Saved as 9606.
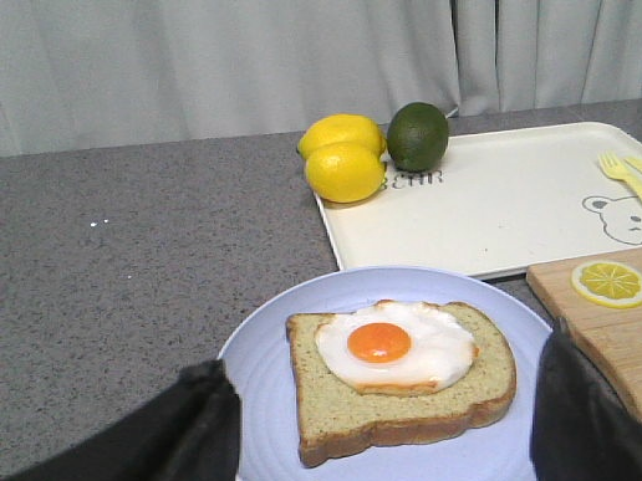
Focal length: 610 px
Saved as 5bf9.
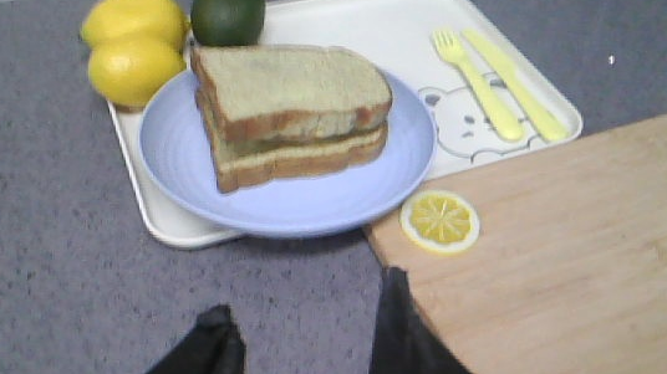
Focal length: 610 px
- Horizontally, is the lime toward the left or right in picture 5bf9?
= left
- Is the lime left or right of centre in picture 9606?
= right
